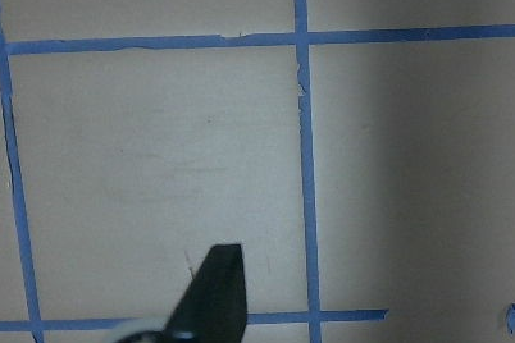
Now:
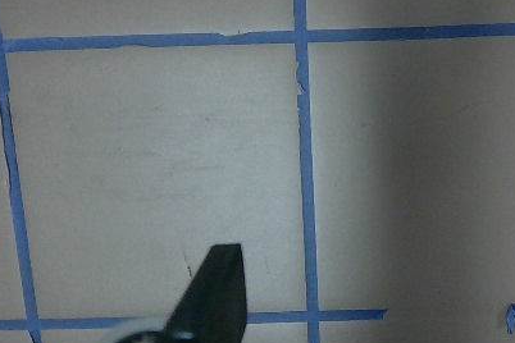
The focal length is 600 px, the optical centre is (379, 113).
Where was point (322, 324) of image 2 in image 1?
[323, 324]
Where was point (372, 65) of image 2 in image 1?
[372, 67]
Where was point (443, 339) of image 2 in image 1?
[444, 340]
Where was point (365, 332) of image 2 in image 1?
[367, 332]
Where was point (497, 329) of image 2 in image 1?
[498, 329]
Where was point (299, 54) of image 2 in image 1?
[300, 56]
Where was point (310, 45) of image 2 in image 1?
[311, 47]
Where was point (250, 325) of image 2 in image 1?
[251, 326]
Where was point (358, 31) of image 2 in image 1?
[358, 33]
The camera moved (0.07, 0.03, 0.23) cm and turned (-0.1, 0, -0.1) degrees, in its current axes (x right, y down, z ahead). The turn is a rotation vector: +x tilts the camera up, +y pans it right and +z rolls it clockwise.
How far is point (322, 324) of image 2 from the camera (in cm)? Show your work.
In image 1: (323, 324)
Lens distortion: small
With the camera's turn undone = (323, 324) rotated by (0.1, 0, 0.1) degrees = (323, 323)
Parallax in x = 323 − 322 = 1 px, too small to triangulate
Depth ≈ 52.0 cm
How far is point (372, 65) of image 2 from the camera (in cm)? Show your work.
In image 1: (372, 67)
Lens distortion: small
With the camera's turn undone = (372, 67) rotated by (0.1, 0, 0.1) degrees = (372, 66)
Parallax in y = 66 − 65 = 1 px, too small to triangulate
Depth ≈ 48.4 cm
